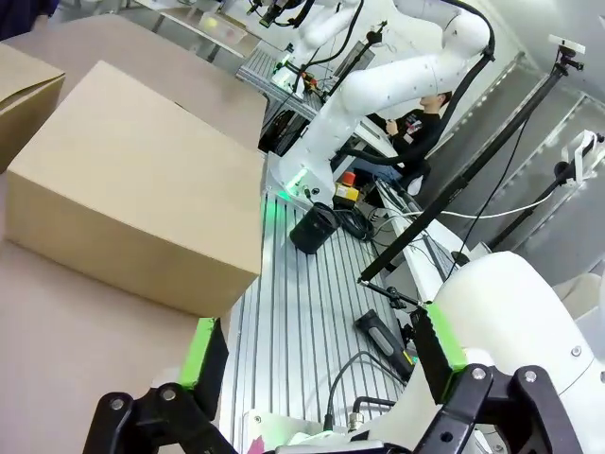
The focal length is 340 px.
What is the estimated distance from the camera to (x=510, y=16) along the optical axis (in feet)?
7.38

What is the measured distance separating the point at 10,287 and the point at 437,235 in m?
1.25

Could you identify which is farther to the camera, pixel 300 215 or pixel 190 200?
pixel 300 215

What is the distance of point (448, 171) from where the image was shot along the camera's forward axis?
3.10 metres

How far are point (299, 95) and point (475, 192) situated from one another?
5.948ft

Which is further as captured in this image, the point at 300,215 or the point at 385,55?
the point at 385,55

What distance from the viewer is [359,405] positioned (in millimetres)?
543

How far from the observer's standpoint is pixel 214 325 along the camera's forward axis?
0.12 meters

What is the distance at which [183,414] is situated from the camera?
8.0 cm

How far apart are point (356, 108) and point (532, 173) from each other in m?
2.35

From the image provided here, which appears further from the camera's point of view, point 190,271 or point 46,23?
point 46,23

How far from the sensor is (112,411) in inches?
3.06

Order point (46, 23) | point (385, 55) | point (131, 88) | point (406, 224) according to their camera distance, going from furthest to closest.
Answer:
point (385, 55)
point (406, 224)
point (46, 23)
point (131, 88)

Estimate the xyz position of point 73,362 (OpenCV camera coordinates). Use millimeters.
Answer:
(-188, 107, 222)

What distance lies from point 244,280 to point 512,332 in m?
0.23

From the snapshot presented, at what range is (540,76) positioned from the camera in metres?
2.41

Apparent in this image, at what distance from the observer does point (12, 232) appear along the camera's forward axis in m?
0.23

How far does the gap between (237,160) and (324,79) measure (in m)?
2.52

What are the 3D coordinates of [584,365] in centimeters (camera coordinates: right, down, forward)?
(19.1, 9.0, 16.1)

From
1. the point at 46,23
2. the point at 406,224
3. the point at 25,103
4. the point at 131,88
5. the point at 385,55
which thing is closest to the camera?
the point at 25,103

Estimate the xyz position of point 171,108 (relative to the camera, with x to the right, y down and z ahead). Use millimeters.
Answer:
(-156, -148, 371)

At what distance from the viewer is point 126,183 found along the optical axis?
0.874 feet

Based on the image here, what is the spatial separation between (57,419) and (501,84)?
12.398 feet
